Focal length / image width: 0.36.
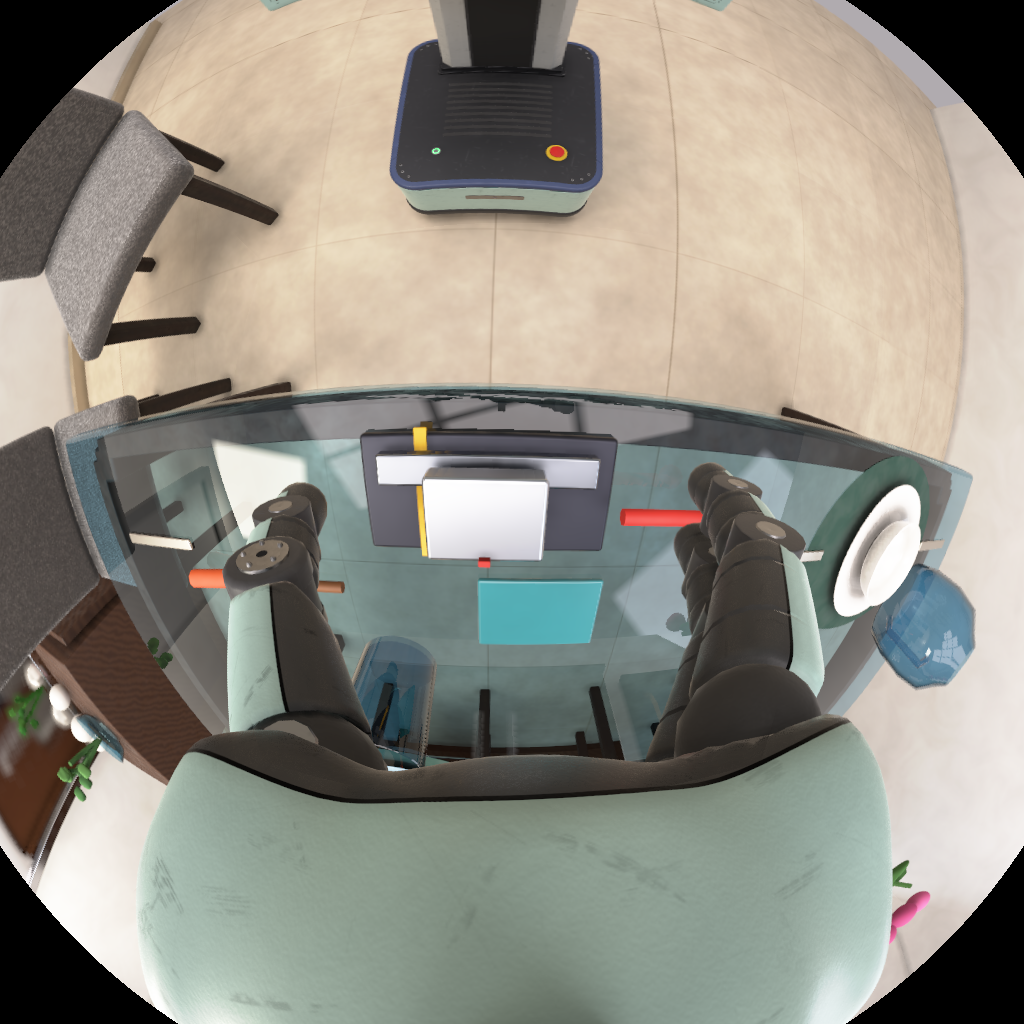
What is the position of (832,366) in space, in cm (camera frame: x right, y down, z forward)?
(125.4, -56.9, 97.4)

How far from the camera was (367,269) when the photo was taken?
85.6 cm

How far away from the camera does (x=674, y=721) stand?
0.070m

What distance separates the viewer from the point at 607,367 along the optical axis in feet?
3.318

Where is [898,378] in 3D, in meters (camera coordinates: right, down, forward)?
(1.829, -0.632, 0.961)

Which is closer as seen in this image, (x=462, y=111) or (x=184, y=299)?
(x=462, y=111)

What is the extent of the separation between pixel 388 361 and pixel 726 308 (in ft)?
3.526

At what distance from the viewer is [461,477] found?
0.280 metres

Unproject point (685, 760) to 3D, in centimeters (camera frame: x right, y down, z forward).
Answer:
(2.1, 3.1, 3.5)

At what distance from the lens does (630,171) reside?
0.729 metres

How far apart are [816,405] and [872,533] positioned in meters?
0.991

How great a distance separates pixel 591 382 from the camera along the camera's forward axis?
1031mm

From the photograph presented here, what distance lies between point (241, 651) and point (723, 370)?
4.280 ft

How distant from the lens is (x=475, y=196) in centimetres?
64.4

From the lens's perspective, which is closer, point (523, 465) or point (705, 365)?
point (523, 465)

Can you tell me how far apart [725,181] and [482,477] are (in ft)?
4.433

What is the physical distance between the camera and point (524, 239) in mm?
841

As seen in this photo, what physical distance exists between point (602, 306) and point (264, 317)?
1061 millimetres

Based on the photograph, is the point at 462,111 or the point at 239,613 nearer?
the point at 239,613

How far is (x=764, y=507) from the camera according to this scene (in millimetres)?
102

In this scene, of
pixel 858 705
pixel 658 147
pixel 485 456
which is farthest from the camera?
pixel 858 705

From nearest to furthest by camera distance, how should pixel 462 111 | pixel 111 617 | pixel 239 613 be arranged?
pixel 239 613 → pixel 462 111 → pixel 111 617

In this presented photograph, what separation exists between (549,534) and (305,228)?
119.3cm
